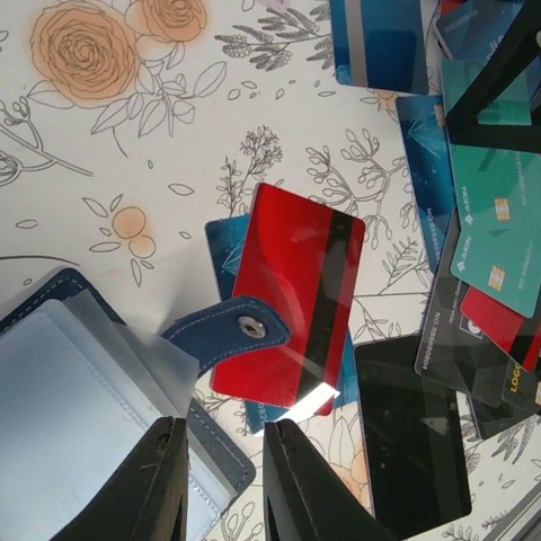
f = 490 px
- Suppose the black card at [410, 408] is dragged straight away from the red card at [304, 237]. Which way does it move in the camera's view, right or left?
= right
- In the camera's view, which way, left or right, should the black card at [410, 408] be pushed to move it away from the gripper?
= right
